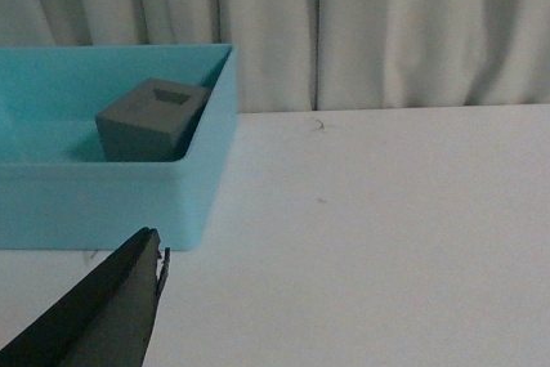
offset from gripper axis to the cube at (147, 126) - 0.157 m left / 0.180 m down
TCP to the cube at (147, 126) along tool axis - 0.337 m
